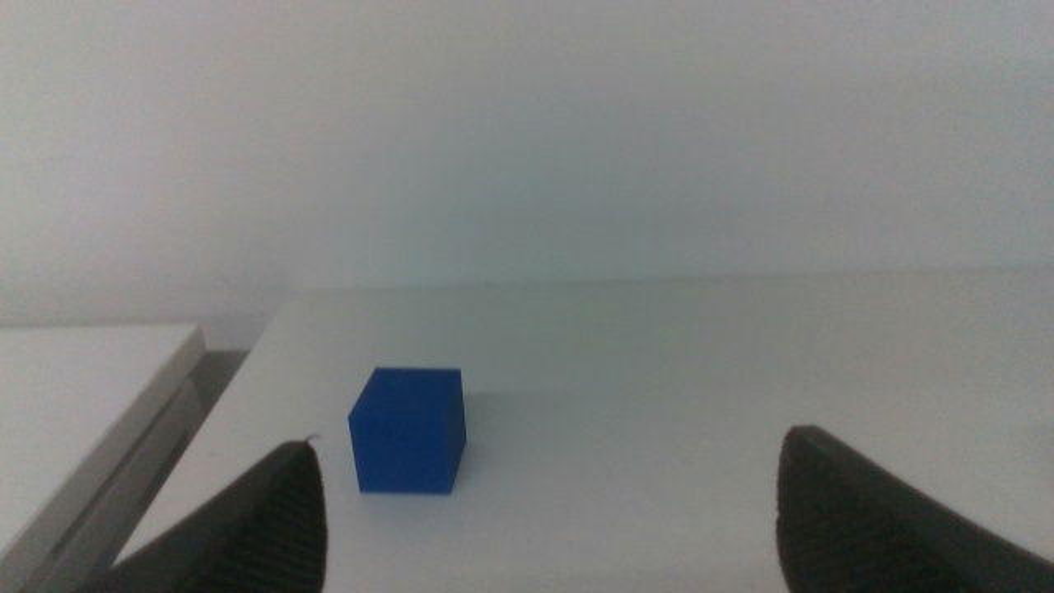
Input: open gripper how much for the blue cube? (in meters) Leave out the unit.
Output: 0.064
Input: What's the z-distance of the blue cube from the camera? (in meters) Leave out the unit.
Output: 0.387
